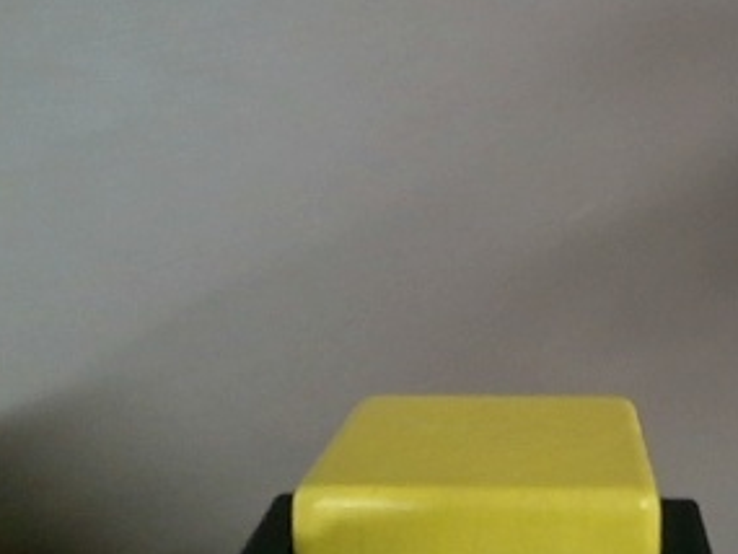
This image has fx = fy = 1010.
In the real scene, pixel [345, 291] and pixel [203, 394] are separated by 7.6 centimetres, point to point.
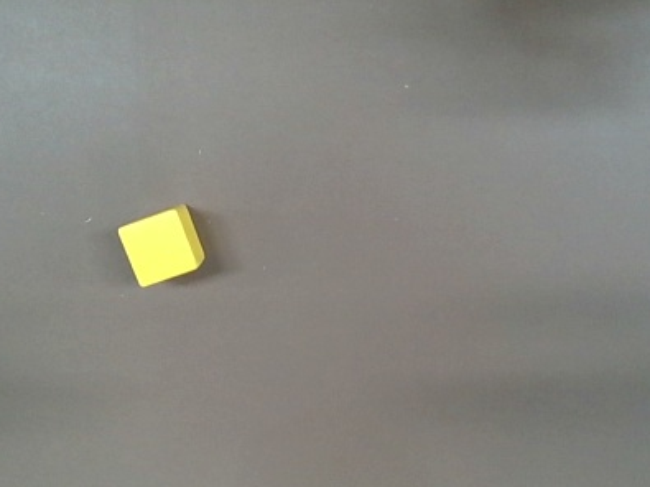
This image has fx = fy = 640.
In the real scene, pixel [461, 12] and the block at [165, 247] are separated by 29.3 centimetres, point to point.
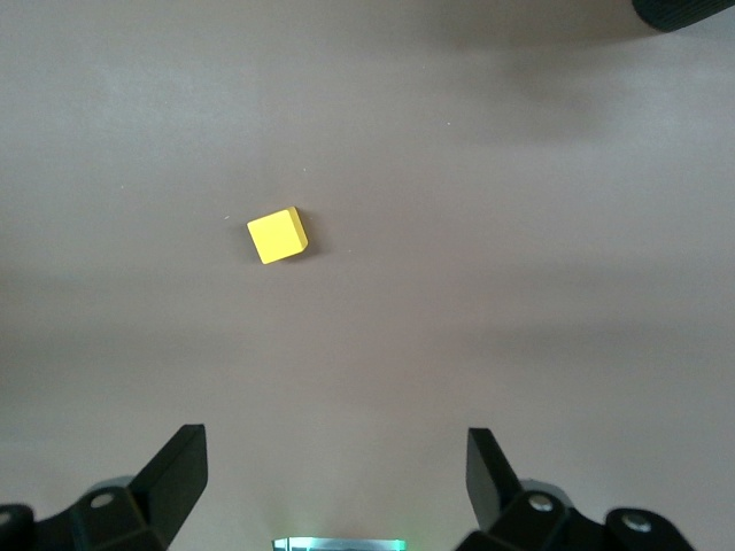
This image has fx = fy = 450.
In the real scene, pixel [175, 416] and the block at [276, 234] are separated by 31.5 centimetres, point to point.
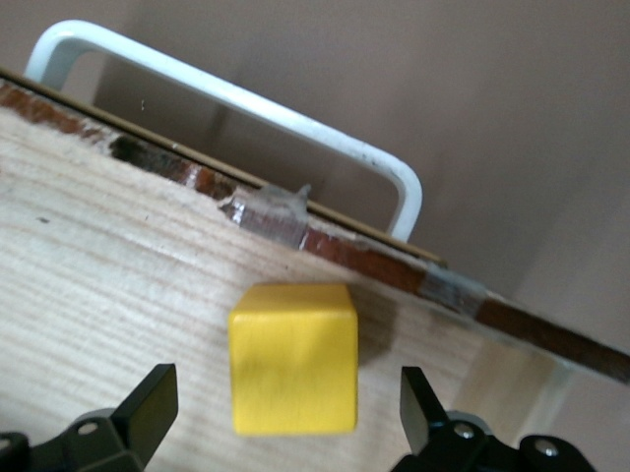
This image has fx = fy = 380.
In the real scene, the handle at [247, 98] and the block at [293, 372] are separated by 10.8 centimetres, point to point.
